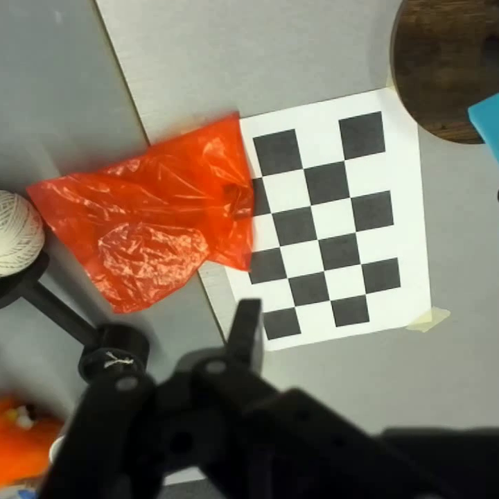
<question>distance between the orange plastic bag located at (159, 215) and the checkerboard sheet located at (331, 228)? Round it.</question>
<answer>17 centimetres</answer>
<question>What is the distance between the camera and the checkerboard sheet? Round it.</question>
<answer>52 centimetres</answer>
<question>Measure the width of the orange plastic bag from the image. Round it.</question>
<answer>18 centimetres</answer>
